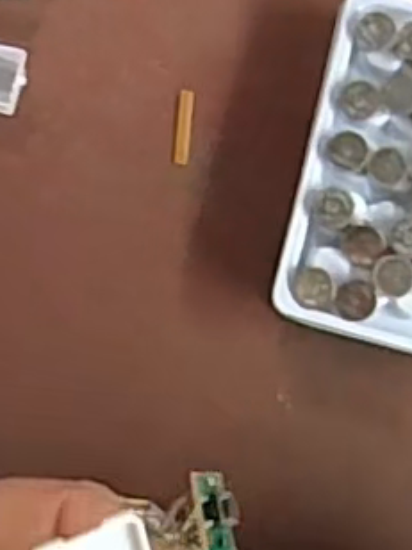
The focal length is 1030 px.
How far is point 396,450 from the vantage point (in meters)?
0.298

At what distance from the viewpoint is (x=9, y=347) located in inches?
11.47

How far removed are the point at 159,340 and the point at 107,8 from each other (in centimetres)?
10.0

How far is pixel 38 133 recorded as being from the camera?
0.976ft

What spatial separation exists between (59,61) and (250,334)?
98 millimetres

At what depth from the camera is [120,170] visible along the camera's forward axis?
299mm

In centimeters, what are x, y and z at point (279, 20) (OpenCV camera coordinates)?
(2.2, -7.7, 30.4)

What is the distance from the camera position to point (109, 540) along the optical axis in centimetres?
18.1

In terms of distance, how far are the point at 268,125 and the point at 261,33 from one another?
0.029 meters

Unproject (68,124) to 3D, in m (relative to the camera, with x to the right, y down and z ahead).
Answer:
(-0.040, -0.044, 0.298)

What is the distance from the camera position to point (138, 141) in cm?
30.0

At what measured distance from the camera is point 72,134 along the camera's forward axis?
29.8cm

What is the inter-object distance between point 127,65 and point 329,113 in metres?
0.064

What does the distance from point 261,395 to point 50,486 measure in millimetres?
93

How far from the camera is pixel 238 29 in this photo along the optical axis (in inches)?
11.95

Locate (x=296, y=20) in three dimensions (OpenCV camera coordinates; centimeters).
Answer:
(2.8, -7.7, 30.3)

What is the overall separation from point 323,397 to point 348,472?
22 mm

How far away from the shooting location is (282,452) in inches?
11.69
